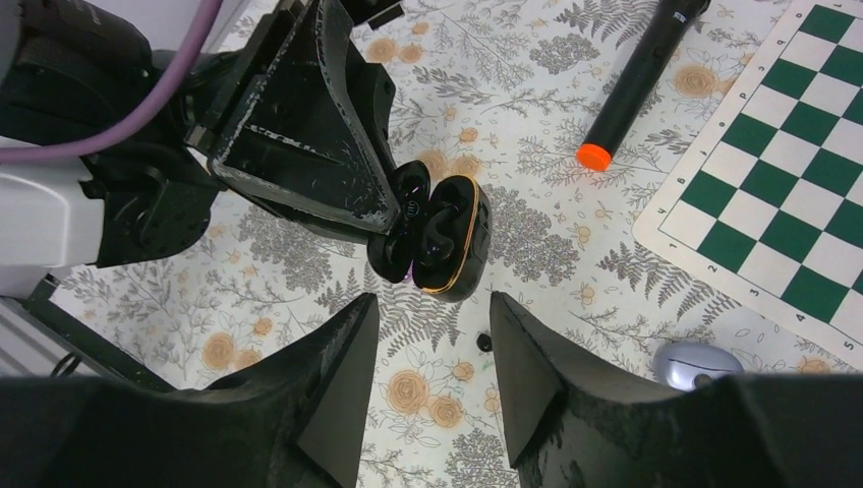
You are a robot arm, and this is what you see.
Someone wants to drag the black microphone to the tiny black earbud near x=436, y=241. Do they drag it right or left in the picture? left
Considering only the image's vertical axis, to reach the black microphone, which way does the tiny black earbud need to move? up
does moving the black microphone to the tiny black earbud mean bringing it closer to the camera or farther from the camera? closer
